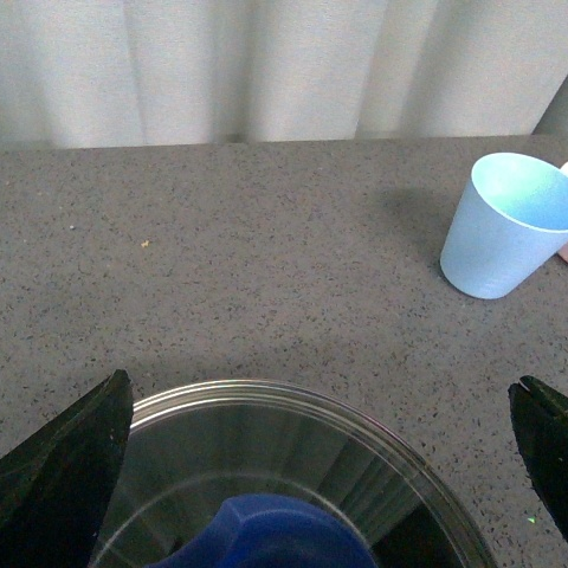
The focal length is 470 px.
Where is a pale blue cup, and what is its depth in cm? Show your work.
Pixel: (494, 245)
Opposite edges: (467, 183), (541, 264)
Apparent size = √((541 − 467)² + (264 − 183)²) = 110 px
True size ≈ 7.0 cm
Depth = focal length × true size / apparent size = 470 × 7.0 / 110 = 29.9 cm
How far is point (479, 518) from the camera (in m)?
0.24
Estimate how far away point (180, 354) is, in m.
0.29
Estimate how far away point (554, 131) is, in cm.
53.8
